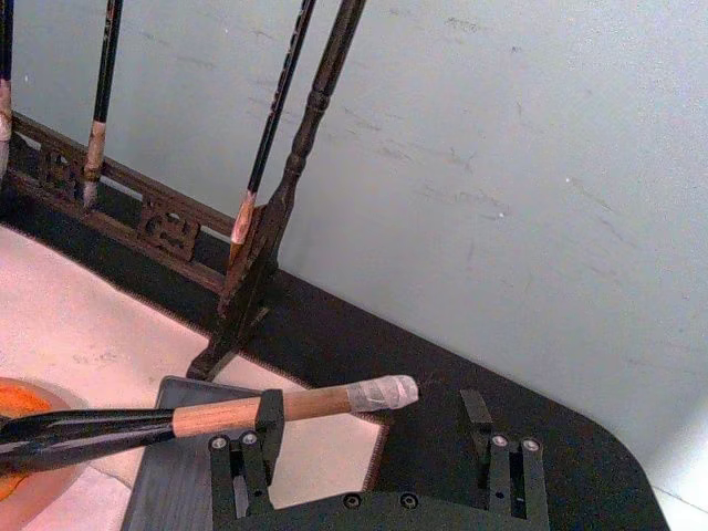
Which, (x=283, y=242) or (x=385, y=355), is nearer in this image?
(x=385, y=355)

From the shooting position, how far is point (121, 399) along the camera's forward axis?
27.5 centimetres

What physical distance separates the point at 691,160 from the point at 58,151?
49.9 cm

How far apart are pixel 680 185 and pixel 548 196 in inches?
4.07

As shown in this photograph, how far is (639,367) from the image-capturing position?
426 mm

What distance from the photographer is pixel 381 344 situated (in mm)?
434

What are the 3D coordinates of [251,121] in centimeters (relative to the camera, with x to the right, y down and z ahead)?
(-10.3, -15.0, 44.9)

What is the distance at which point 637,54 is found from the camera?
341mm

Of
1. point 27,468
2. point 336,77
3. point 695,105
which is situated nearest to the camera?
point 27,468

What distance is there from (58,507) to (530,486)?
0.720ft

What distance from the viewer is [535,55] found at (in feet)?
1.180

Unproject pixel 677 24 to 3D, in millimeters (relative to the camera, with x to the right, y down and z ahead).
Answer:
(247, -183, 328)

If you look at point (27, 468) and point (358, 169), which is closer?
point (27, 468)

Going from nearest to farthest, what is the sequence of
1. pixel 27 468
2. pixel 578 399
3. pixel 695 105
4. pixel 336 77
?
pixel 27 468 → pixel 336 77 → pixel 695 105 → pixel 578 399

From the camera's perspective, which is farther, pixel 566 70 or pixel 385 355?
pixel 385 355

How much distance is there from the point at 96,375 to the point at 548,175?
391mm

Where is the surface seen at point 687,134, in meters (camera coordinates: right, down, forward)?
(0.273, -0.107, 0.350)

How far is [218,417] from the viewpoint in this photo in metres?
0.201

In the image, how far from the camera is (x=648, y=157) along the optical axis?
0.363m

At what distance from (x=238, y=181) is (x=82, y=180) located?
0.174 meters

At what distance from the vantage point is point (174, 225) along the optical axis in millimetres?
318

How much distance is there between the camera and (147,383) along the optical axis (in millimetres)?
293

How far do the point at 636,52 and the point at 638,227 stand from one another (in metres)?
0.144
